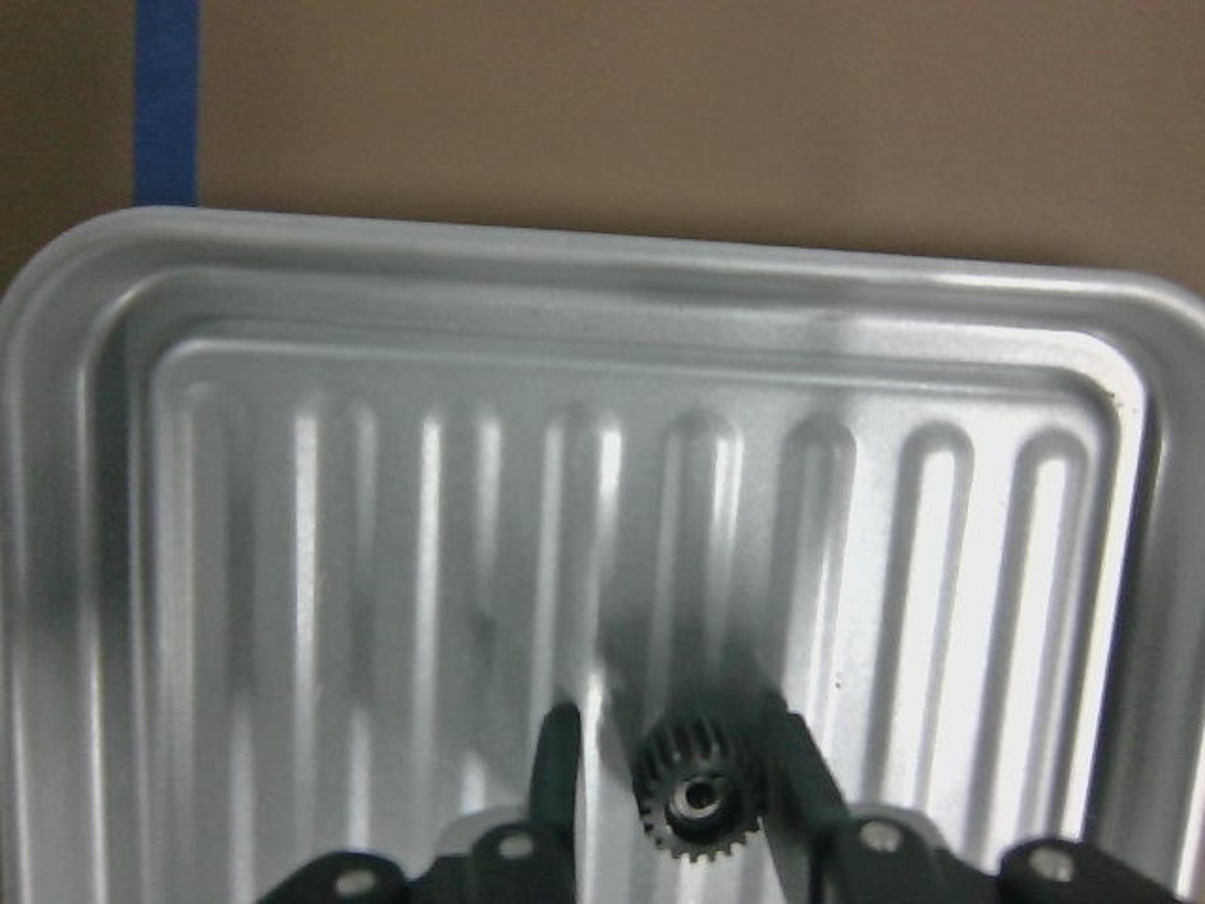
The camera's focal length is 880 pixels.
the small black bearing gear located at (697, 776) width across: 2 cm
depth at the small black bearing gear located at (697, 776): 14 cm
